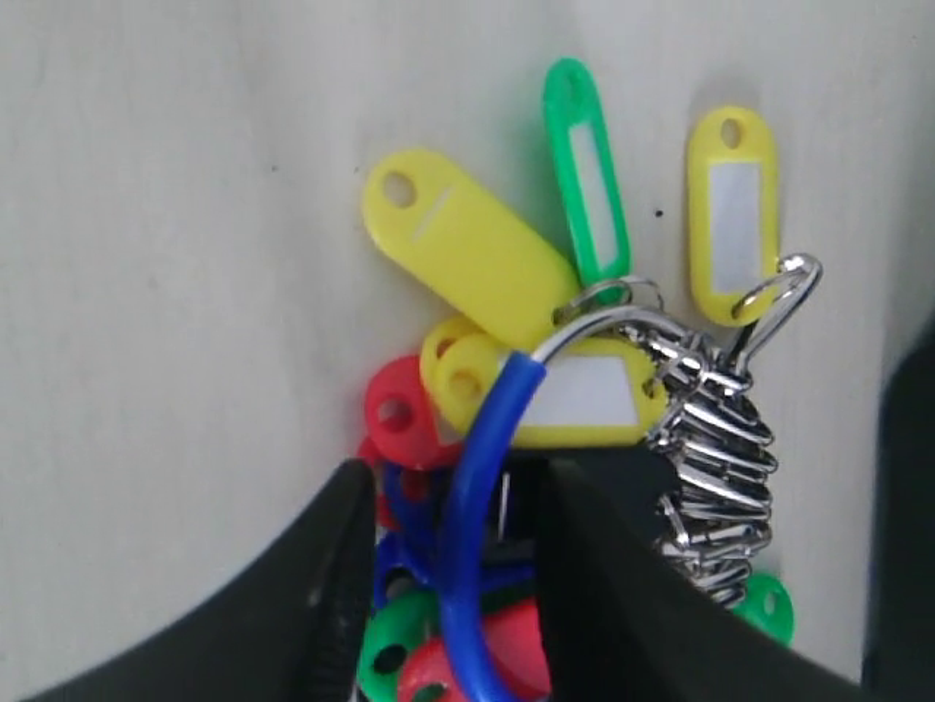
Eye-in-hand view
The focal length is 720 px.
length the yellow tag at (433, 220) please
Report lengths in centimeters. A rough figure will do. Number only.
4

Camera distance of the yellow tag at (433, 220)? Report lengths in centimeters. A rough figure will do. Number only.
13

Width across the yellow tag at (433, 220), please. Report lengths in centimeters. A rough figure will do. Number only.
2

